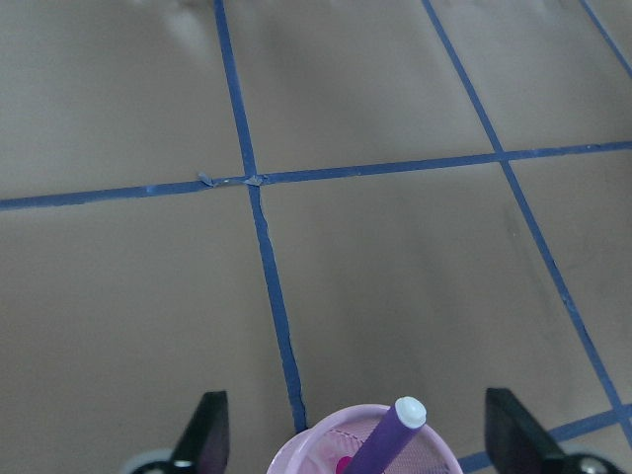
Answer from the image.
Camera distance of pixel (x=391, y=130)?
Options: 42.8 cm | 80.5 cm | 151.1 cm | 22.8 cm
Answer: 42.8 cm
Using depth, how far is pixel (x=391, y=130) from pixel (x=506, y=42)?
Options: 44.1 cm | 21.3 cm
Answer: 21.3 cm
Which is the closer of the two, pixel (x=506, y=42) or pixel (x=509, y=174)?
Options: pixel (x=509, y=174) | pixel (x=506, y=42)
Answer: pixel (x=509, y=174)
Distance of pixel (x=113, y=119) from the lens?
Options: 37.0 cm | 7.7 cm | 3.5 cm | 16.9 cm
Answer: 37.0 cm
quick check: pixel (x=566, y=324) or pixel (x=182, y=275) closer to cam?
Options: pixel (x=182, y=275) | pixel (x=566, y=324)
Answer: pixel (x=182, y=275)
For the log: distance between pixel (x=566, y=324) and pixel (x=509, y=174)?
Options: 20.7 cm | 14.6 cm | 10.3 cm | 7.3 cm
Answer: 14.6 cm
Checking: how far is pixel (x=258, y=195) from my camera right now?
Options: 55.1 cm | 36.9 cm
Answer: 36.9 cm
